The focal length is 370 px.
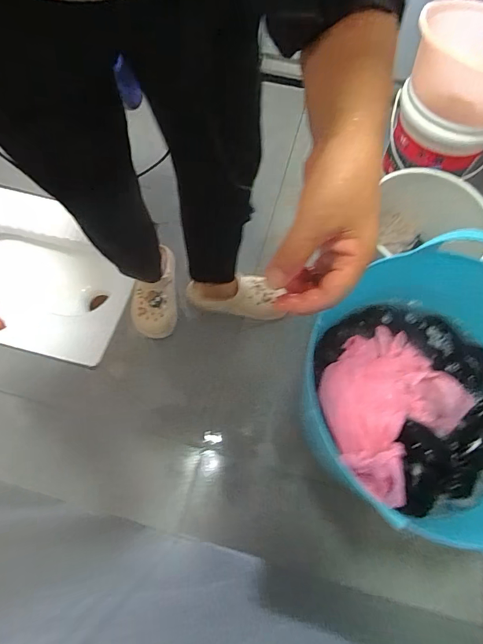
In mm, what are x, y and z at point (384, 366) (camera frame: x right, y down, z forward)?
(249, 78, 641)

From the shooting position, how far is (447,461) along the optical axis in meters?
0.61

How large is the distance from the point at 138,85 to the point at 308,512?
81.6cm

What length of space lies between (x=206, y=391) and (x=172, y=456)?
168 mm

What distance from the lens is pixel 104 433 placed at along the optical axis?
2.837 ft

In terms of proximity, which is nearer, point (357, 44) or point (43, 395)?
point (357, 44)

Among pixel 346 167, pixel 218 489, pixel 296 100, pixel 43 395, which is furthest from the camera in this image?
pixel 296 100

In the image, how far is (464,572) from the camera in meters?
0.73

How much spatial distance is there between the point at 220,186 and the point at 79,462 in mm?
666

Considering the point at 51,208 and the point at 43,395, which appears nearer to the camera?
the point at 43,395

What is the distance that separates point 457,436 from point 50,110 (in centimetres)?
80.5

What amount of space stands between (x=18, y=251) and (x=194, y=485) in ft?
2.72

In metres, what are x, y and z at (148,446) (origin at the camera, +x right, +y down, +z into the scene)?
(-0.215, 0.289, 0.856)

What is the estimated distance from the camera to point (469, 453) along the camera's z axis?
620 millimetres

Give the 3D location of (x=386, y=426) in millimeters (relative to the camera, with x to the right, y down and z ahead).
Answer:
(224, 162, 571)

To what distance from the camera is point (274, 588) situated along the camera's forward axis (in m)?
0.66

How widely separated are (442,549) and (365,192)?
2.740 feet

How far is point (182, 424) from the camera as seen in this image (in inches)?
34.77

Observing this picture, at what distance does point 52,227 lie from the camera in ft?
3.46

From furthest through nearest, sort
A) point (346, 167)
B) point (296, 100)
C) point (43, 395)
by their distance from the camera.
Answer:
1. point (296, 100)
2. point (43, 395)
3. point (346, 167)

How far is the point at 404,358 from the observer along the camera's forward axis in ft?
2.19

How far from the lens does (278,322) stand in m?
0.94

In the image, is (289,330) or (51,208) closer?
(289,330)
